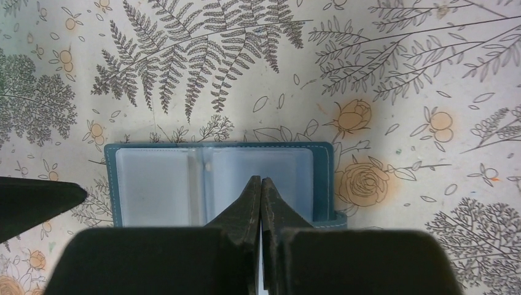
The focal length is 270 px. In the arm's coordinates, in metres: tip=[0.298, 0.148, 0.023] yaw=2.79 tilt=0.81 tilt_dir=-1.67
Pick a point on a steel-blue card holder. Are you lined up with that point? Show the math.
Steel-blue card holder: at (176, 181)
Going straight down, the gripper lands at: (269, 176)
Gap right in the picture ~ -0.065 m
Gap up in the picture ~ -0.006 m
Picture right, in the arm's axes = (cos(yaw), sin(yaw)) = (cos(2.79), sin(2.79)) = (-0.939, 0.344)
Picture up, in the arm's axes = (-sin(yaw), cos(yaw)) = (-0.344, -0.939)
Move = gap right * picture right + gap up * picture up = -0.065 * (-0.939, 0.344) + (-0.006) * (-0.344, -0.939) = (0.063, -0.017) m
Target = tip + move = (0.298, 0.148) + (0.063, -0.017) = (0.361, 0.131) m
Distance to move = sqrt(0.063**2 + (-0.017)**2) = 0.065 m
Lined up (within 0.02 m)? 0.065 >= 0.02, so no
